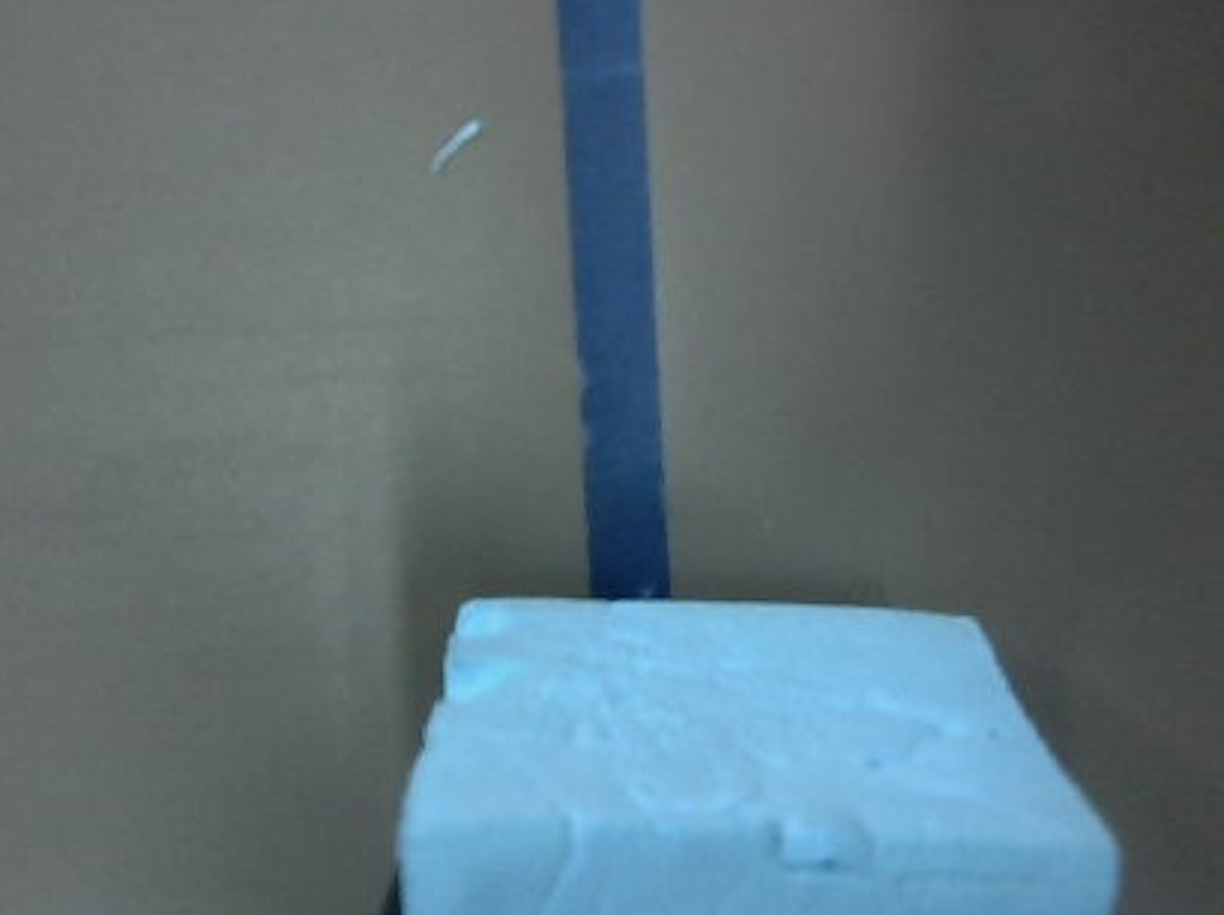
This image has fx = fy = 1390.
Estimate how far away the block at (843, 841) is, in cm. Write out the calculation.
Real size: about 5.8 cm
Opposite edges: (399, 841), (1111, 841)
Size in pixels = 1111 - 399 = 712 px
Depth = focal length * real size / size in pixels = 1390 * 5.8 / 712 = 11.3 cm
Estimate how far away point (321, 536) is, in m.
0.173
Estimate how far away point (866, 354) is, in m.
0.169
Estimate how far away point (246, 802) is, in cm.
17.8
